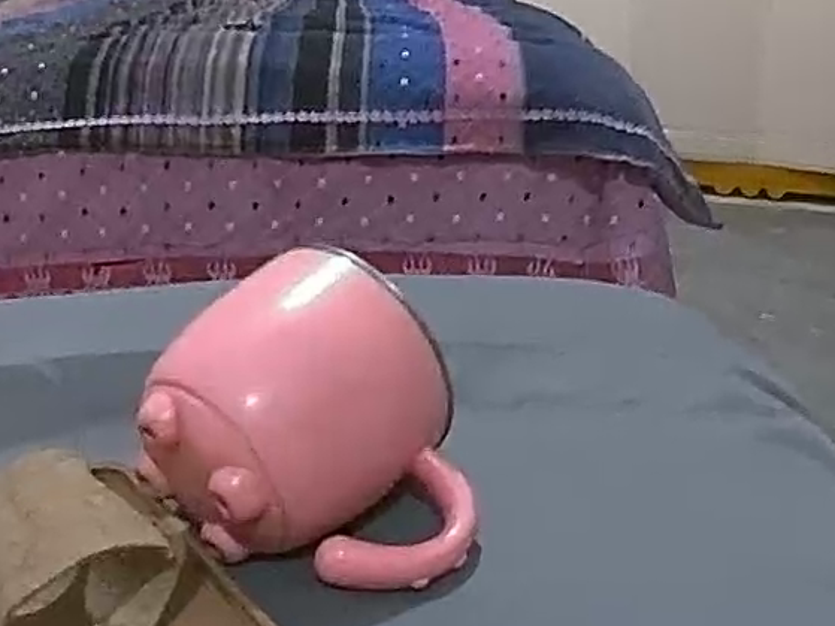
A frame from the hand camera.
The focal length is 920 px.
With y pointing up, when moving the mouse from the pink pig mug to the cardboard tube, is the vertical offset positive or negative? Negative.
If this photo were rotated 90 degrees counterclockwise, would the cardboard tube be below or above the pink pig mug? Below.
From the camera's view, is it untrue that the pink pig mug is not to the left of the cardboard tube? No.
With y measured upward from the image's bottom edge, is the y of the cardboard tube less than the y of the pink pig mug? Yes.
